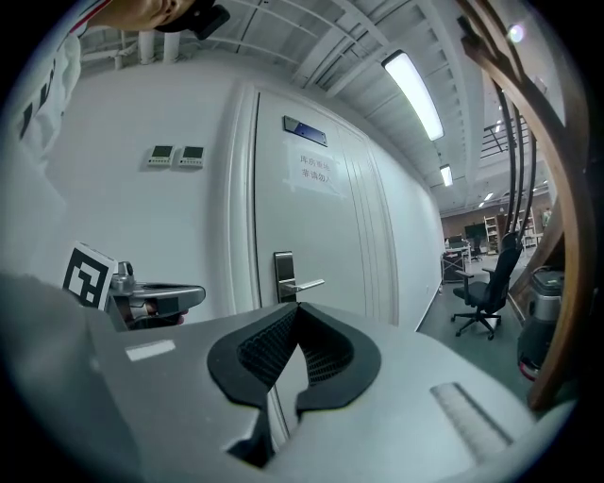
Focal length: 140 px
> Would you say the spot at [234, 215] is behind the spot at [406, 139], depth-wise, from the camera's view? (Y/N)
N
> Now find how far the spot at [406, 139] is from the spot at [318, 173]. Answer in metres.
Approx. 1.907 m
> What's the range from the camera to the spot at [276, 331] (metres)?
Approx. 0.073 m
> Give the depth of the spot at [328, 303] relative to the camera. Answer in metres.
Approx. 0.570 m
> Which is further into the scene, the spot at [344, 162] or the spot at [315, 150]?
The spot at [344, 162]
